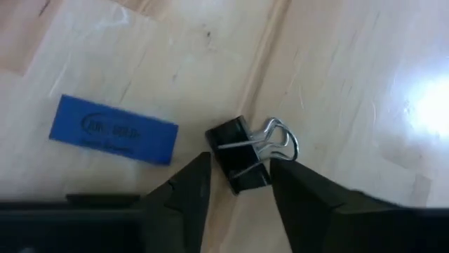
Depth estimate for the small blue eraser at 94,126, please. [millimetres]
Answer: 97 millimetres
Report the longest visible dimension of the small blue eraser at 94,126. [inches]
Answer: 2.0 inches
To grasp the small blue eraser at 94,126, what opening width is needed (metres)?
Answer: 0.019 metres
